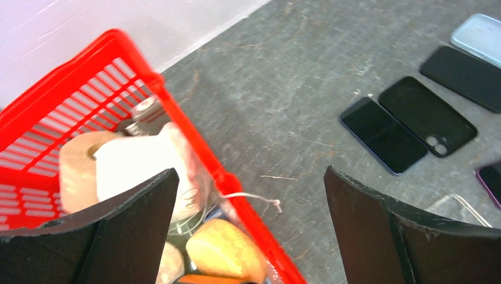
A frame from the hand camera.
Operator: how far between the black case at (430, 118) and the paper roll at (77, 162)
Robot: ~57.4 cm
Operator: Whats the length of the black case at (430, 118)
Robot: ~14.9 cm
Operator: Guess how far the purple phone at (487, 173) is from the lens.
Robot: ~38.5 cm
